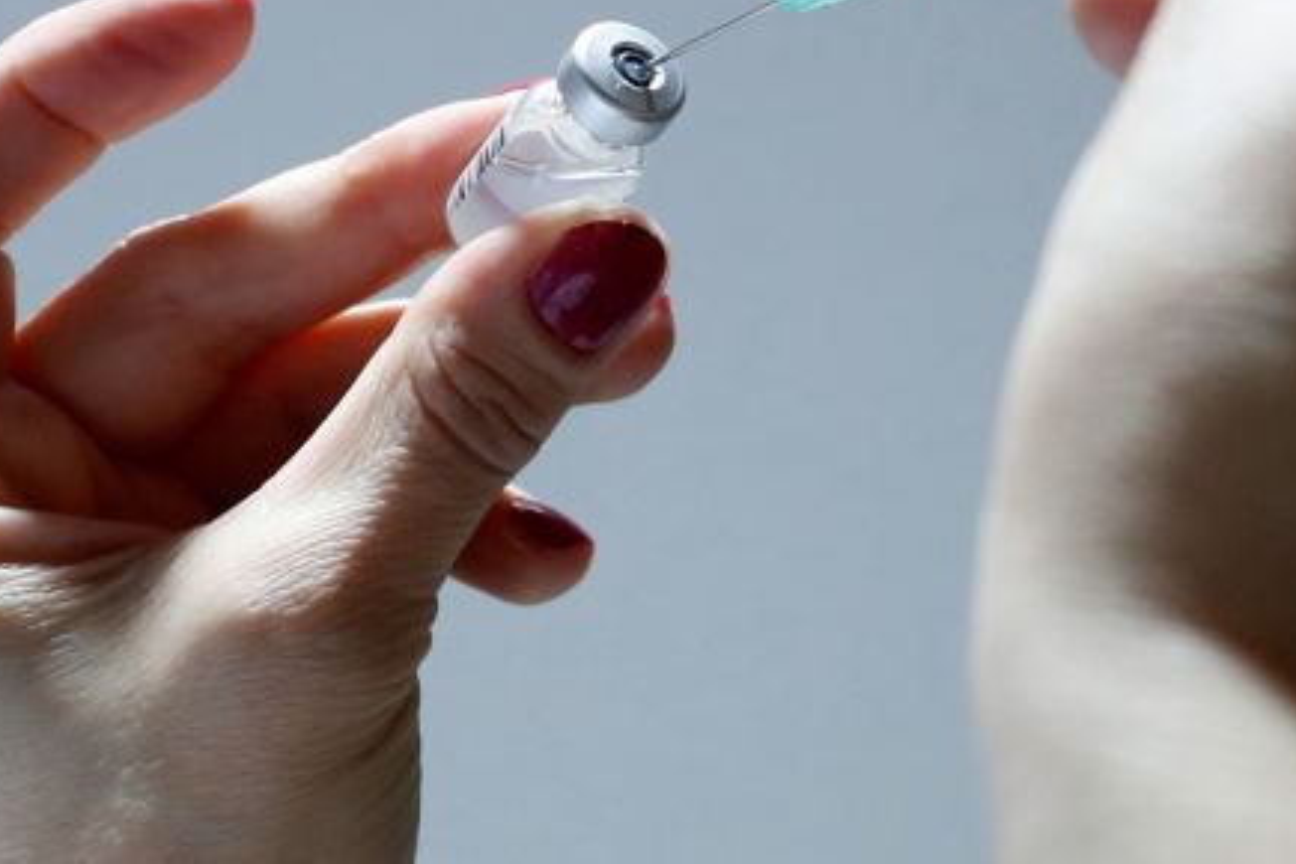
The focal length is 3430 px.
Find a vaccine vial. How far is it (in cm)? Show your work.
Location: (573, 132)
Edges: (454, 233), (662, 55)
Size in pixels = sqrt((662 - 454)^2 + (233 - 55)^2) = 274 px
Physical size: about 3.0 cm
Distance = focal length * physical size / size in pixels = 3430 * 3.0 / 274 = 37.6 cm
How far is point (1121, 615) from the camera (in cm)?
28.5
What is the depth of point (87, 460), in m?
0.432
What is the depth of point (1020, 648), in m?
0.288
